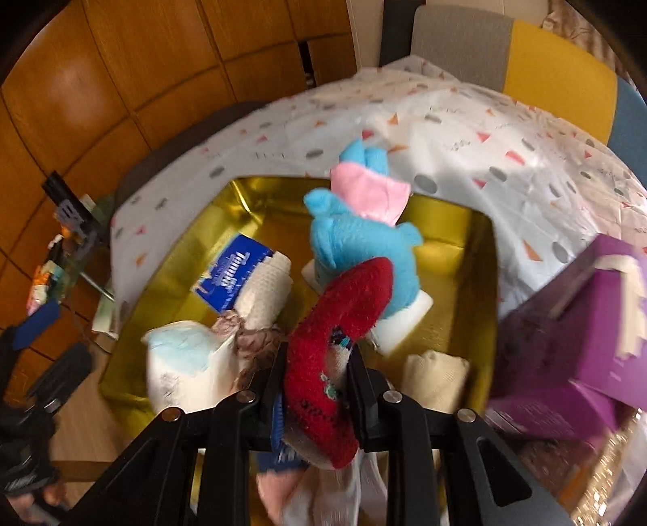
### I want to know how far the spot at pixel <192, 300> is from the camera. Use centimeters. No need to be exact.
Close to 24cm.

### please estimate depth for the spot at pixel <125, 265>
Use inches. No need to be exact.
Depth: 12in.

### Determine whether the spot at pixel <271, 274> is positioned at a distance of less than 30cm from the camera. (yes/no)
Yes

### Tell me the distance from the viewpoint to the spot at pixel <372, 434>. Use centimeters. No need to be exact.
Roughly 7cm from the viewpoint.

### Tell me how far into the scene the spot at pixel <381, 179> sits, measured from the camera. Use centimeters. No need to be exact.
Looks like 17cm.

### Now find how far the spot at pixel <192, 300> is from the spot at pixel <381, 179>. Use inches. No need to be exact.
Around 9in.

